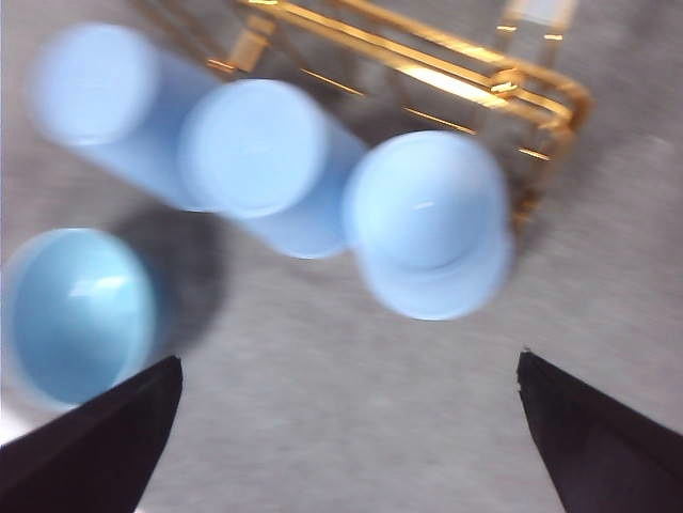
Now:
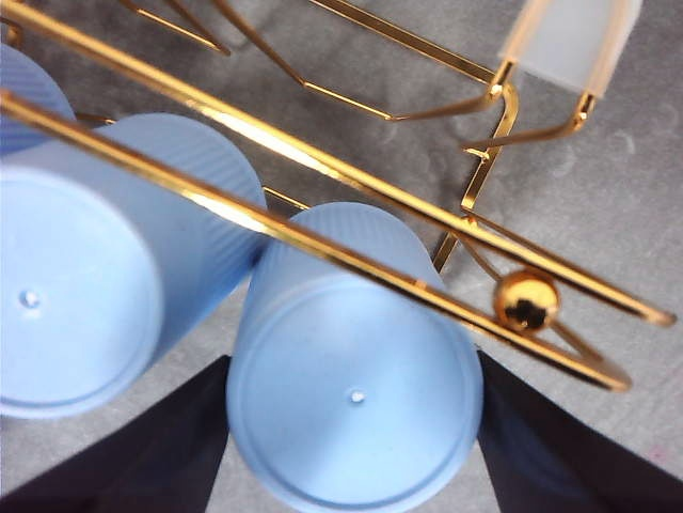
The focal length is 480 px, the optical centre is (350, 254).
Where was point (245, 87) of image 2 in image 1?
[371, 118]
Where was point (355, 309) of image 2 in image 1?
[424, 139]
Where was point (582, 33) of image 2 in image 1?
out of view
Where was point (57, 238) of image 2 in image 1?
[281, 111]
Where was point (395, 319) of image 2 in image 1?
[445, 144]
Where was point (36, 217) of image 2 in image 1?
[273, 102]
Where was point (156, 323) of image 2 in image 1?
[321, 155]
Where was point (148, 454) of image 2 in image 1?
on the gripper
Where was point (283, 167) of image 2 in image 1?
hidden
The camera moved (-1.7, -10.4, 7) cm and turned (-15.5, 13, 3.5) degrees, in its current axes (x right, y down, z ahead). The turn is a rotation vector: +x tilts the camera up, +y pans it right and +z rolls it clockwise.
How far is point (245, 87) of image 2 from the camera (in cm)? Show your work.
Same point in image 1: (371, 118)
Lens distortion: small
With the camera's turn undone = (371, 118) rotated by (15.5, -13, -3.5) degrees = (242, -41)
Parallax in y = -41 - 87 = -128 px
Pixels from centre = -41 - 254 = -295 px
Depth = (focal length * move down - pixels from centre * move ahead) / parallax = (480 * (-10.4) - (-295) * 7) / (-128) = (-4992 - (-2065)) / (-128) = -2927 / (-128) = 22.9 cm
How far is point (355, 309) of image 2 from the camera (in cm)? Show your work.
Same point in image 1: (424, 139)
Lens distortion: small
With the camera's turn undone = (424, 139) rotated by (15.5, -13, -3.5) degrees = (304, -12)
Parallax in y = -12 - 309 = -321 px
Pixels from centre = -12 - 254 = -266 px
Depth = (focal length * move down - pixels from centre * move ahead) / parallax = (480 * (-10.4) - (-266) * 7) / (-321) = (-4992 - (-1862)) / (-321) = -3130 / (-321) = 9.8 cm
